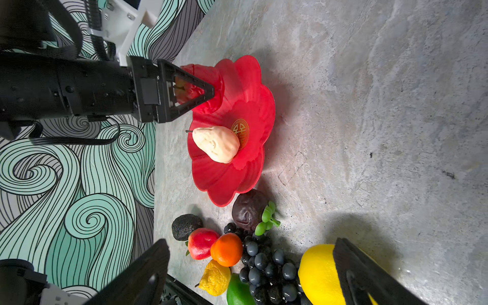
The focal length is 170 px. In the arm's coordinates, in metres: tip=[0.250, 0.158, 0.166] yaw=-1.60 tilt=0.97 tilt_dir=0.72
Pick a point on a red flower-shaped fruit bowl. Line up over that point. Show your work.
Red flower-shaped fruit bowl: pixel (244, 113)
Spot straight below the gripper: (343, 211)
Gap right in the picture: about -0.165 m
Gap up in the picture: about 0.161 m
Picture right, in the arm's axes = (cos(yaw), sin(yaw)) = (cos(-1.60), sin(-1.60)) = (-0.029, -1.000)
Picture up, in the arm's axes = (-sin(yaw), cos(yaw)) = (1.000, -0.029)
Move = gap right * picture right + gap up * picture up = -0.165 * (-0.029, -1.000) + 0.161 * (1.000, -0.029) = (0.166, 0.160) m
Goal = tip + move = (0.250, 0.158) + (0.166, 0.160) = (0.416, 0.318) m
Length of the move = sqrt(0.166^2 + 0.160^2) = 0.231 m
Lined up already (within 0.02 m)? 0.231 >= 0.02, so no
